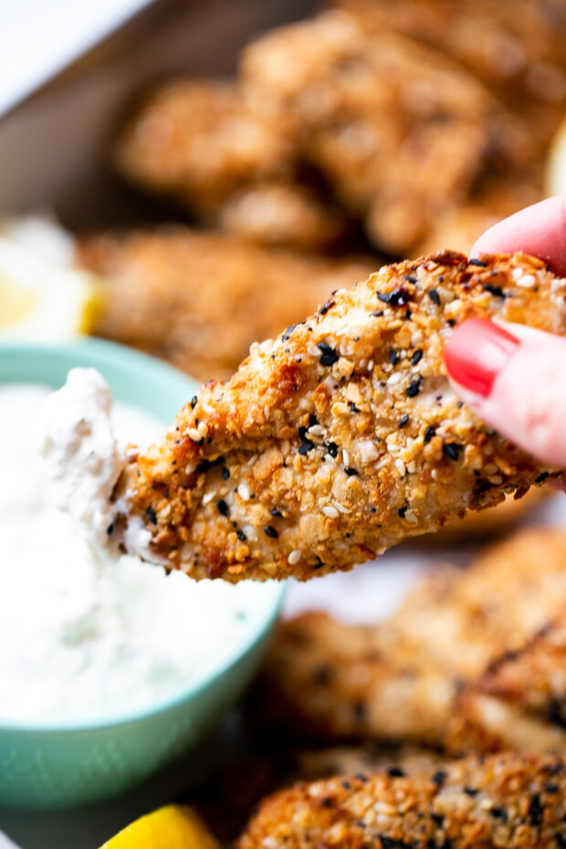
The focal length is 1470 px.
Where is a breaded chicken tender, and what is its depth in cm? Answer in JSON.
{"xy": [203, 294], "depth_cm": 47.6}
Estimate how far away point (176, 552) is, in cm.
34.0
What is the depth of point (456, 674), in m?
0.411
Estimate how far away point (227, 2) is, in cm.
55.4
